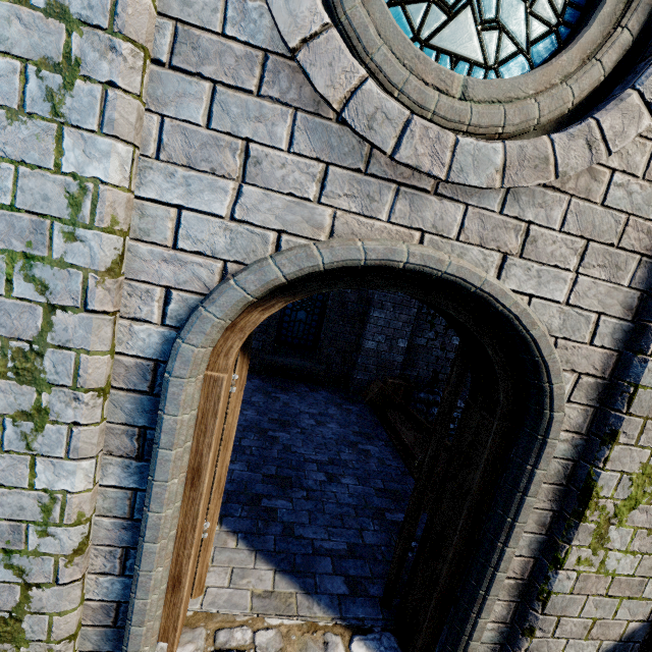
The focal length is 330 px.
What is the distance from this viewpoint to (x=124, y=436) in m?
1.71

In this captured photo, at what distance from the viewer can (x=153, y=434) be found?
173 cm

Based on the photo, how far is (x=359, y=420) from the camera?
6.37 metres

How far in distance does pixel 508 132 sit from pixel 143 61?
1.78 meters

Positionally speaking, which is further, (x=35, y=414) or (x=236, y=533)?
(x=236, y=533)

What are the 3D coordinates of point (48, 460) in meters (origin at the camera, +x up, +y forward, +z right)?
(-0.65, 1.57, -1.34)

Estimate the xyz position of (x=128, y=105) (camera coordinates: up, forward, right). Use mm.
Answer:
(906, 1339, -810)

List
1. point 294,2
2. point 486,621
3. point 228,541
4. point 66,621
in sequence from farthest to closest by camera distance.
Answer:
point 228,541 > point 486,621 > point 66,621 > point 294,2

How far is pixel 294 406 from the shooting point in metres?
6.28

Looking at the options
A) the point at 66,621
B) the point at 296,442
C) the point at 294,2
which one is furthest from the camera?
the point at 296,442

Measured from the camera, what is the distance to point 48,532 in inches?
64.9

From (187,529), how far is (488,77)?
10.2ft

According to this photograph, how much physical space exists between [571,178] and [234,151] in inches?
68.2

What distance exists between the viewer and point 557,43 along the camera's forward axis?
181 cm

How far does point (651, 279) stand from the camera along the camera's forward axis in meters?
1.91

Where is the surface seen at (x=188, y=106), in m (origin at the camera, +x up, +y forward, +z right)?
(0.97, 1.44, -0.61)

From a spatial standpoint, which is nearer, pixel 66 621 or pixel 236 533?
pixel 66 621

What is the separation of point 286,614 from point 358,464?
2.44 m

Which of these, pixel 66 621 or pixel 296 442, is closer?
pixel 66 621

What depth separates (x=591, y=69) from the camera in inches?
67.2

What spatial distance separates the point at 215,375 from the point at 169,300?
0.47 meters

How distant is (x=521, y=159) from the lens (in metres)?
1.63

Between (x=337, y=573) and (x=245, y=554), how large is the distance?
88 centimetres
